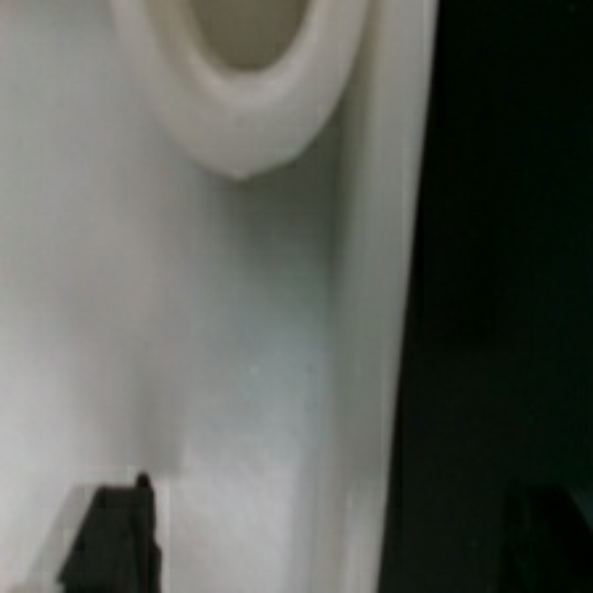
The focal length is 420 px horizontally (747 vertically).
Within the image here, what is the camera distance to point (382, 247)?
0.093m

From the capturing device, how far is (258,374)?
0.315 ft

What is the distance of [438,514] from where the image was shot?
0.362 ft

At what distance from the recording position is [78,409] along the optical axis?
3.68 inches

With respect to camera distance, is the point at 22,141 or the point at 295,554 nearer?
the point at 22,141

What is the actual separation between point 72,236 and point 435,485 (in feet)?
0.299

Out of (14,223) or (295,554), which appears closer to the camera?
(14,223)

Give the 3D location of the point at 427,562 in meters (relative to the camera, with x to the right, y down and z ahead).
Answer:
(0.034, 0.041, 0.113)

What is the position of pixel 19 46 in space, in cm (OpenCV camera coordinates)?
(-5.2, -2.6, 7.8)

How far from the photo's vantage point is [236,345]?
0.308 feet

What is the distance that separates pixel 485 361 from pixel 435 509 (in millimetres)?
26

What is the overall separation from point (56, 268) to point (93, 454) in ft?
0.084

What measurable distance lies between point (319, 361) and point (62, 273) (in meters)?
0.056

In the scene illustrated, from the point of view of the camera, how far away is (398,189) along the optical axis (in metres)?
0.091

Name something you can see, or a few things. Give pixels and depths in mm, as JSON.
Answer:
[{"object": "round corner socket", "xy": [244, 67], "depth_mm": 81}]

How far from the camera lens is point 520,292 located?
9.9 cm

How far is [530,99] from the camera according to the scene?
0.090m
